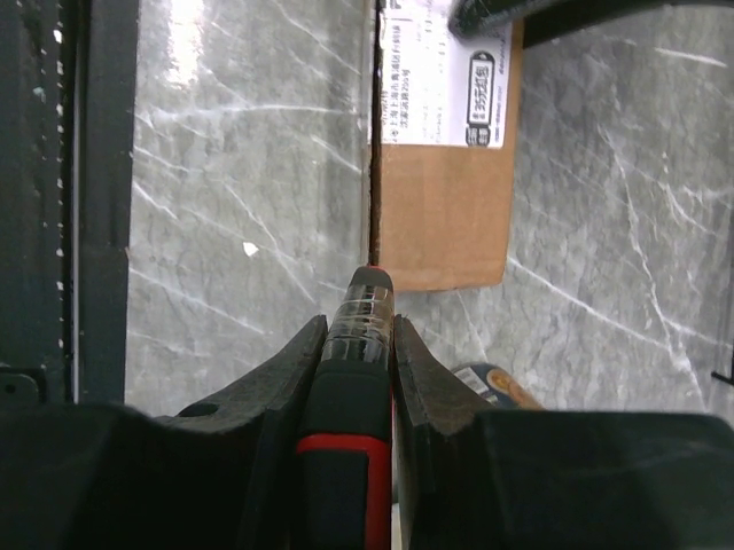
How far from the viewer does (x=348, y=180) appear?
29.2 centimetres

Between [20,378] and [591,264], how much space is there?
1.296 feet

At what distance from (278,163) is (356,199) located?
0.179 feet

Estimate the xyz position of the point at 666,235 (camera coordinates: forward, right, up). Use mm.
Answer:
(346, 226, 29)

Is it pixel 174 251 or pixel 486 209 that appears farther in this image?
pixel 174 251

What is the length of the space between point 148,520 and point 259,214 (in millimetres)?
269

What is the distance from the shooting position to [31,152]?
0.835 ft

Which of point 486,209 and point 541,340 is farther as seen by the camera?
point 541,340

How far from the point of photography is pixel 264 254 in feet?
0.962

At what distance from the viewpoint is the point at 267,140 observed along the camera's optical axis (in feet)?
0.913

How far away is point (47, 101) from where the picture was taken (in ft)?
0.823

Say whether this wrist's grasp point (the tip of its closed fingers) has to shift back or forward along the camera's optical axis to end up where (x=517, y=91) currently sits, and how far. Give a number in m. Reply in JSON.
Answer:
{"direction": "forward", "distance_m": 0.076}

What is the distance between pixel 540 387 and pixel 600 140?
192mm

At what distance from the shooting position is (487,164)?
22.6 cm

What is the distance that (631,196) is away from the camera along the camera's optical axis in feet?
1.091

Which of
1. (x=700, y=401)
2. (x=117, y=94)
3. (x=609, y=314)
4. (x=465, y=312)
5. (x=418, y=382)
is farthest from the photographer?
(x=700, y=401)

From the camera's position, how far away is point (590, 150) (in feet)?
1.045

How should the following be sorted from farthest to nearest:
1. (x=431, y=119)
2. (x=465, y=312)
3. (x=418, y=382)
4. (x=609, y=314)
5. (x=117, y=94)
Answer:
1. (x=609, y=314)
2. (x=465, y=312)
3. (x=117, y=94)
4. (x=431, y=119)
5. (x=418, y=382)

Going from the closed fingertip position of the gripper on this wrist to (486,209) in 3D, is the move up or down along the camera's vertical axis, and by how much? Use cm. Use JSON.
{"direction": "up", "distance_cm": 5.1}

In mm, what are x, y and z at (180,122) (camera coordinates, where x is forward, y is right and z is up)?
(267, -116, 90)

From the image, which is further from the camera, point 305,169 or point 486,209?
point 305,169

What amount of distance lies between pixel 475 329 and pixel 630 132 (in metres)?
0.180

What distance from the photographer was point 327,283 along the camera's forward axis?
1.001 ft

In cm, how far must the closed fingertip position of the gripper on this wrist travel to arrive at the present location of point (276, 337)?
17.1

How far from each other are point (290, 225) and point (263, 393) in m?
0.218

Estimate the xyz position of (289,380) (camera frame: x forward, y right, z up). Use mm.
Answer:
(90, -17, -22)

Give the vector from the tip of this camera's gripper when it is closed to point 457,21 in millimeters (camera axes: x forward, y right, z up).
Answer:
(59, 43, 136)
